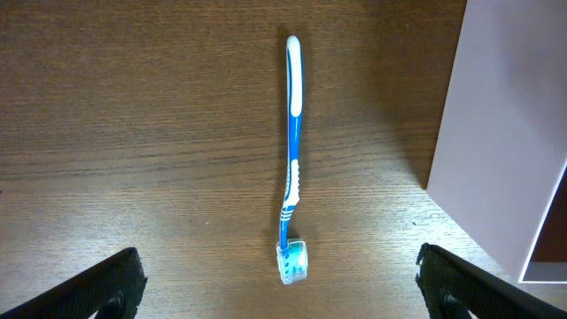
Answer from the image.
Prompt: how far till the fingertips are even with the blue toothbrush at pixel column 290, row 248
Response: Approx. 10.7 centimetres

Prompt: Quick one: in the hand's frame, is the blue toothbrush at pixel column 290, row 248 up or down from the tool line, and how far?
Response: Down: 9.5 centimetres

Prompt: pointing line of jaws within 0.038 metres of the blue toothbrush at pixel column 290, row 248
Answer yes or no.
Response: No

